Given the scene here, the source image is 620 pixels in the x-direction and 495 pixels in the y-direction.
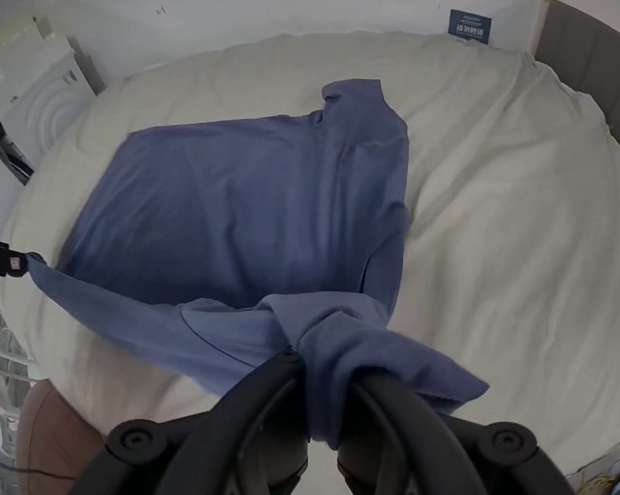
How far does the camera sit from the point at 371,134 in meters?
0.316

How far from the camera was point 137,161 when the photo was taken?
1.317 feet

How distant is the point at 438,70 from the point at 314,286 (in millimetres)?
561

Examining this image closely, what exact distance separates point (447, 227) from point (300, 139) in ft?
0.756

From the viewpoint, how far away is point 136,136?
0.455 meters

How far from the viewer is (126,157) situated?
41.9 cm

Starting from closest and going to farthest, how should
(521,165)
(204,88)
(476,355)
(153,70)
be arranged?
(476,355) → (521,165) → (204,88) → (153,70)

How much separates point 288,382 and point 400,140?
1.060 ft

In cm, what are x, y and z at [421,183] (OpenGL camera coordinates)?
(13.8, 7.8, -28.2)

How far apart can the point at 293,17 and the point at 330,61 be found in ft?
1.588

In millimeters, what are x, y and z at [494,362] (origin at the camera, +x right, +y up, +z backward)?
(181, -119, -188)

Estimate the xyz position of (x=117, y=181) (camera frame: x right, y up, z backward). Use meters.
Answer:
(-0.378, 0.121, -0.384)

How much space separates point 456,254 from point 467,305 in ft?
0.189

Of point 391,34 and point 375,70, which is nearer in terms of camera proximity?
point 375,70

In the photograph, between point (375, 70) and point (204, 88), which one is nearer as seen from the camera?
point (375, 70)

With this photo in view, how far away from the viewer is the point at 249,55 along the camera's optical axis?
0.603 meters

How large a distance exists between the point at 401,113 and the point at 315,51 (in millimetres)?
393

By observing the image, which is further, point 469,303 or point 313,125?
point 313,125

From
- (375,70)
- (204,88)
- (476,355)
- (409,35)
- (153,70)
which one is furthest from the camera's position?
(153,70)

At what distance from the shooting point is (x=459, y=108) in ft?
1.118

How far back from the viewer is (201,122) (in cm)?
42.5

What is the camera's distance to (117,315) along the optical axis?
0.191m

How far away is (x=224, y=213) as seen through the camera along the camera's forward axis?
0.987 ft
